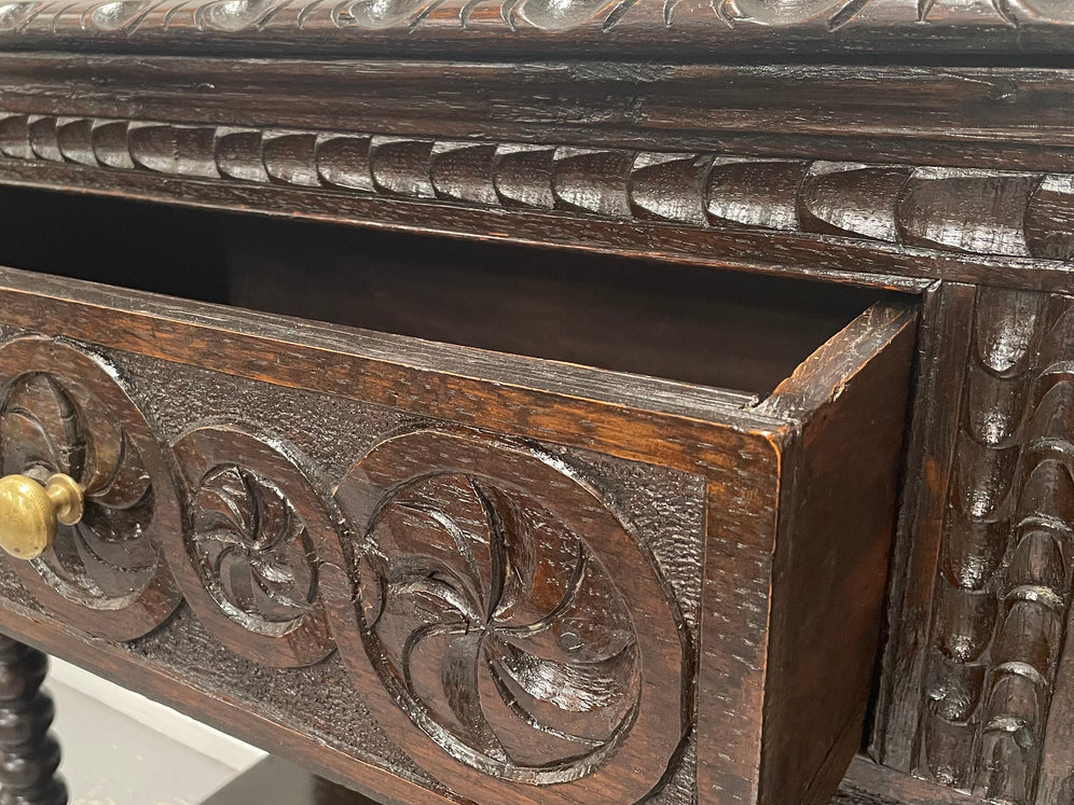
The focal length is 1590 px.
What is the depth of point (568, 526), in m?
0.429
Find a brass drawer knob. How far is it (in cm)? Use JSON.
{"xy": [31, 511], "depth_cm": 53.1}
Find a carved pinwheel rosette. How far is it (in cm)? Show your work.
Pixel: (510, 629)
Edge pixels: (379, 446), (631, 804)
Span in the image = √((631 − 379)² + (804 − 446)²) = 438 px
Actual span ≈ 12.5 cm
Distance = focal length × actual span ÷ span in the image = 1590 × 12.5 ÷ 438 = 45.4 cm
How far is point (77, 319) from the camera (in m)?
0.523
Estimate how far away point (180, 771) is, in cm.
123.4
